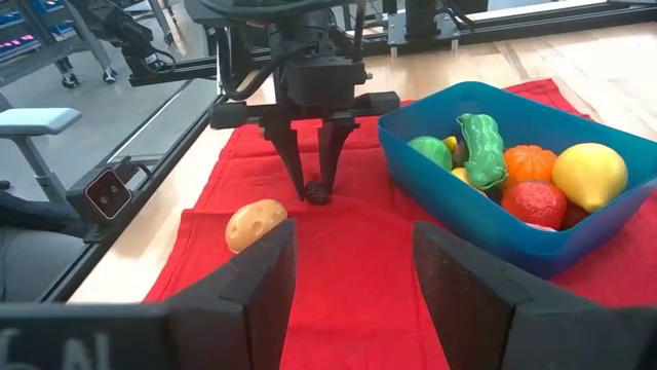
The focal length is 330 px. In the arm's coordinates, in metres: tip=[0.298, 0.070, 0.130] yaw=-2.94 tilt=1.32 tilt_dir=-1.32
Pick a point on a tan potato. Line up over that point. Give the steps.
Tan potato: at (261, 215)
Going straight down, the gripper lands: below the image
Offset right in the image: about -0.087 m
Offset up in the image: about 0.141 m
Image right, in the arm's axes = (cos(yaw), sin(yaw)) = (cos(-2.94), sin(-2.94)) = (-0.980, -0.200)
Image up, in the arm's axes = (-sin(yaw), cos(yaw)) = (0.200, -0.980)
Move = offset right * image right + offset up * image up = -0.087 * (-0.980, -0.200) + 0.141 * (0.200, -0.980) = (0.113, -0.121) m
Target = tip + move = (0.298, 0.070) + (0.113, -0.121) = (0.411, -0.051) m
Distance to move = sqrt(0.113^2 + (-0.121)^2) = 0.166 m
Lined up before moving (within 0.02 m)? 0.166 >= 0.02, so no
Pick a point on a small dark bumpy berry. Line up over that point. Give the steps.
Small dark bumpy berry: at (318, 196)
Going straight down, the gripper lands: below the image
Offset right in the image: about -0.041 m
Offset up in the image: about 0.183 m
Image right, in the arm's axes = (cos(yaw), sin(yaw)) = (cos(-2.94), sin(-2.94)) = (-0.980, -0.200)
Image up, in the arm's axes = (-sin(yaw), cos(yaw)) = (0.200, -0.980)
Move = offset right * image right + offset up * image up = -0.041 * (-0.980, -0.200) + 0.183 * (0.200, -0.980) = (0.077, -0.171) m
Target = tip + move = (0.298, 0.070) + (0.077, -0.171) = (0.375, -0.101) m
Distance to move = sqrt(0.077^2 + (-0.171)^2) = 0.188 m
Lined up before moving (within 0.02 m)? 0.188 >= 0.02, so no
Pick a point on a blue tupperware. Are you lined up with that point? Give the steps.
Blue tupperware: at (544, 252)
Going straight down, the gripper lands: below the image
Offset right in the image: about 0.109 m
Offset up in the image: about 0.064 m
Image right, in the arm's axes = (cos(yaw), sin(yaw)) = (cos(-2.94), sin(-2.94)) = (-0.980, -0.200)
Image up, in the arm's axes = (-sin(yaw), cos(yaw)) = (0.200, -0.980)
Move = offset right * image right + offset up * image up = 0.109 * (-0.980, -0.200) + 0.064 * (0.200, -0.980) = (-0.094, -0.085) m
Target = tip + move = (0.298, 0.070) + (-0.094, -0.085) = (0.204, -0.015) m
Distance to move = sqrt((-0.094)^2 + (-0.085)^2) = 0.127 m
Lined up (within 0.02 m)? 0.127 >= 0.02, so no
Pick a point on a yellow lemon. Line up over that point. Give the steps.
Yellow lemon: at (589, 170)
Going straight down, the gripper lands: below the image
Offset right in the image: about 0.160 m
Offset up in the image: about 0.113 m
Image right, in the arm's axes = (cos(yaw), sin(yaw)) = (cos(-2.94), sin(-2.94)) = (-0.980, -0.200)
Image up, in the arm's axes = (-sin(yaw), cos(yaw)) = (0.200, -0.980)
Move = offset right * image right + offset up * image up = 0.160 * (-0.980, -0.200) + 0.113 * (0.200, -0.980) = (-0.134, -0.143) m
Target = tip + move = (0.298, 0.070) + (-0.134, -0.143) = (0.164, -0.073) m
Distance to move = sqrt((-0.134)^2 + (-0.143)^2) = 0.196 m
Lined up before moving (within 0.02 m)? 0.196 >= 0.02, so no
